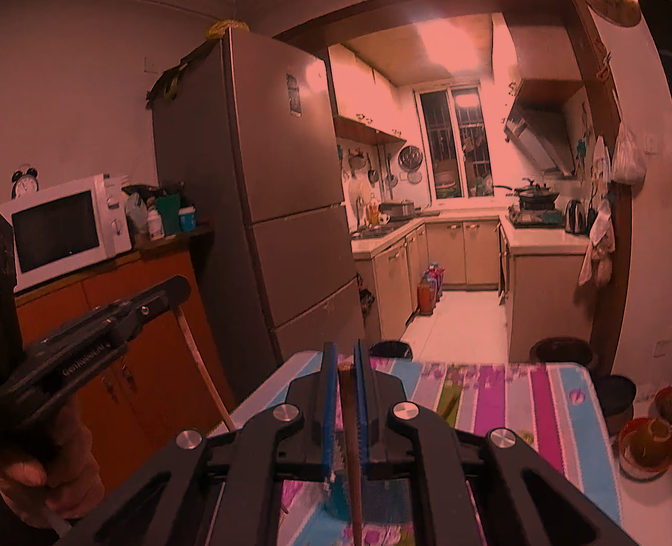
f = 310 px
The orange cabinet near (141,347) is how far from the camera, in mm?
819 millimetres
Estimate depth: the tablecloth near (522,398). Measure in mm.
510 millimetres
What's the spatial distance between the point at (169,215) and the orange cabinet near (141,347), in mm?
436 millimetres
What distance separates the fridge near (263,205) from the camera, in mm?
964 millimetres
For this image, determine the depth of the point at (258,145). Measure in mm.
928 millimetres
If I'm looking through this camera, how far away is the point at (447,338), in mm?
2255 millimetres
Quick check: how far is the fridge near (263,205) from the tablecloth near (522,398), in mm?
891 millimetres
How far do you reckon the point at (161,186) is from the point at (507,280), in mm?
2005 millimetres
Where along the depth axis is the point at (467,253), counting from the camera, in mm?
2950 millimetres
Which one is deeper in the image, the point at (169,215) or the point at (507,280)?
The point at (507,280)
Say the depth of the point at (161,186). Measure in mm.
977 millimetres
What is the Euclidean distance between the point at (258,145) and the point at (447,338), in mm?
1952 millimetres
